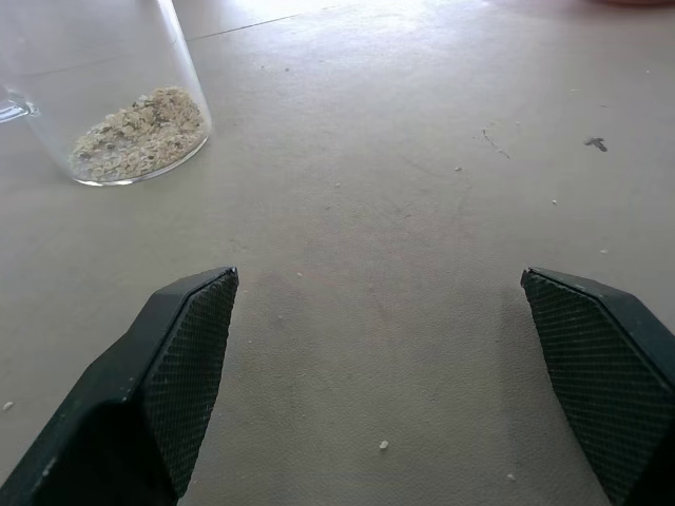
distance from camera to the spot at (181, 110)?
From where the picture was taken, the spot at (181, 110) is about 168 mm away.
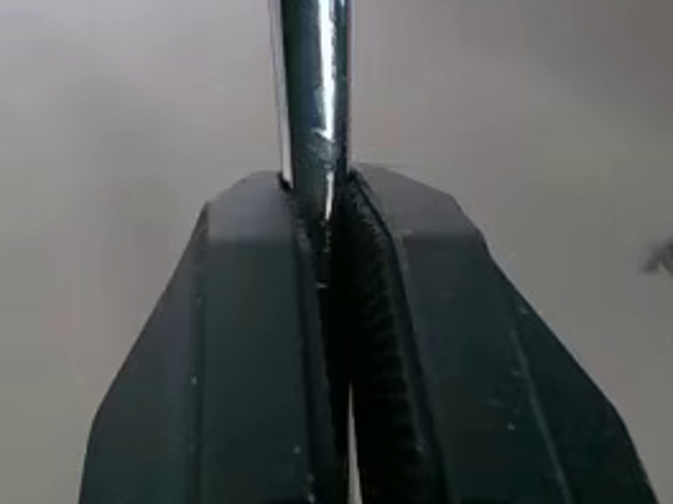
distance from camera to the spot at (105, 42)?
From where the picture was taken, the spot at (105, 42) is about 206 mm away.
